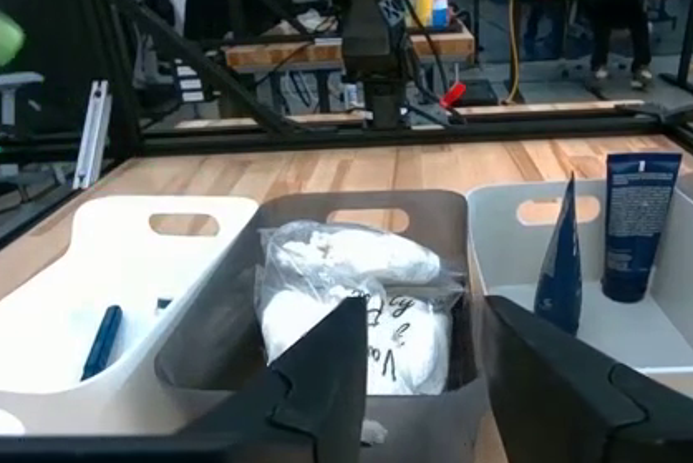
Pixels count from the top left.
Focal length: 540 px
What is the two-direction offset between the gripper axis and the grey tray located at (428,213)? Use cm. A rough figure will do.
Right 2 centimetres and down 6 centimetres.
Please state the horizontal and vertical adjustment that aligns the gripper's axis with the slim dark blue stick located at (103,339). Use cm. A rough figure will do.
Left 19 centimetres and down 13 centimetres.
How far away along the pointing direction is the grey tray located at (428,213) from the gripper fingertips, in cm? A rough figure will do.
25 centimetres.
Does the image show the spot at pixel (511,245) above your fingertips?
Yes.
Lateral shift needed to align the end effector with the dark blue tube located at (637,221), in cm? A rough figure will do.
Right 15 centimetres.
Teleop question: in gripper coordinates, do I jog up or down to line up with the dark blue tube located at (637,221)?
Down.
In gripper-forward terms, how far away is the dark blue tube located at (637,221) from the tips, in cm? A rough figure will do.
23 centimetres.
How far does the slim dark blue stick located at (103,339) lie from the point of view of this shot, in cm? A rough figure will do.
35 centimetres.
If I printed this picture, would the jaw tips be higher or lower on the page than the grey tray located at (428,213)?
Lower.
